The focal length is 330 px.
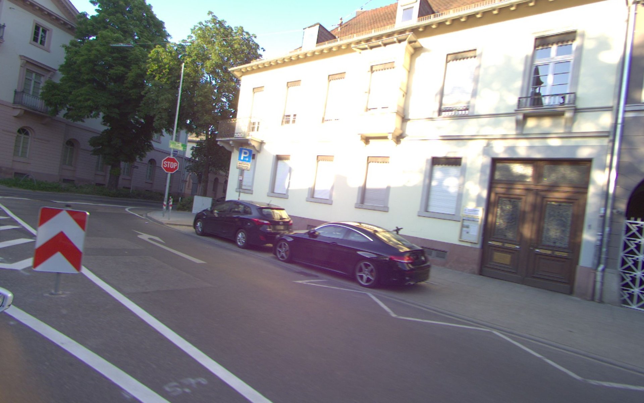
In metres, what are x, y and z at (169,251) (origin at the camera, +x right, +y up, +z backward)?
(-3.85, -0.97, -8.28)

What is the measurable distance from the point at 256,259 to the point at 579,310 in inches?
311

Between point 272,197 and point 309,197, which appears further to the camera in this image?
point 272,197

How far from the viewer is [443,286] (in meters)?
8.53

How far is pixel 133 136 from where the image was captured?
1078 inches

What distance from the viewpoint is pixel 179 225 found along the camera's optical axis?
559 inches

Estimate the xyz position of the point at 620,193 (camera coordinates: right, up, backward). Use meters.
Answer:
(7.68, 0.42, -8.58)

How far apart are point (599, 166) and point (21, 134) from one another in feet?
133

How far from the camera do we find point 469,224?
35.5ft

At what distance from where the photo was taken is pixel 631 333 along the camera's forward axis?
20.6 feet

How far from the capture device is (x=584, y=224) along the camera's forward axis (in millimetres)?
9168

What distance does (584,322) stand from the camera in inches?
262

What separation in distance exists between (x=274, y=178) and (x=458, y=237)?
30.8ft

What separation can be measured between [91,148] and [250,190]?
76.6 feet

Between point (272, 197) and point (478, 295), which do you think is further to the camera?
point (272, 197)

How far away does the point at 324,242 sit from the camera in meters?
8.48

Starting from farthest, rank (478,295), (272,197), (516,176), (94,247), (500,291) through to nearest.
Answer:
(272,197) > (516,176) > (500,291) > (478,295) > (94,247)

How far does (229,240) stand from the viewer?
12.2 m

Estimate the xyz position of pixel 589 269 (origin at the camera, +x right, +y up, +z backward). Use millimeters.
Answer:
(7078, -1498, -8816)

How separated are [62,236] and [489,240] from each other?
10.8 metres

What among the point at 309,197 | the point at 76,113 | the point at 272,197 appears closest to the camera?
the point at 309,197

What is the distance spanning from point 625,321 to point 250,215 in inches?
388

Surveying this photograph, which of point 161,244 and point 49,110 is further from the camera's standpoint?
point 49,110
